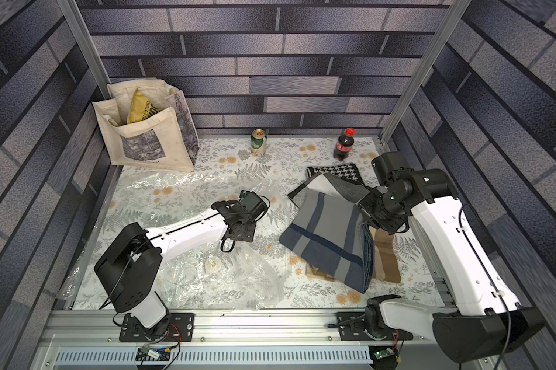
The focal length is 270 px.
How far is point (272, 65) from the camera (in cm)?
101.0
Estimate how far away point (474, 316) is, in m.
0.394
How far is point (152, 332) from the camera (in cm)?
65.3
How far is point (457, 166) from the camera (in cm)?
84.4
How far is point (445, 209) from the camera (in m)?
0.459
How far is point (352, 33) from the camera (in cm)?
92.2
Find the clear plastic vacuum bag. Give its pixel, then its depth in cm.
(249, 271), 85.6 cm
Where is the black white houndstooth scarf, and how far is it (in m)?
(350, 171), 1.059 m
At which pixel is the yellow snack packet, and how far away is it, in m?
(140, 108), 0.997 m
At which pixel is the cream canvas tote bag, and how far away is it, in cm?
(167, 140), 100.8 cm
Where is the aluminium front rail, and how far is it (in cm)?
(231, 327), 77.3 cm
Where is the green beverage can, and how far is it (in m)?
(259, 136), 1.088 m
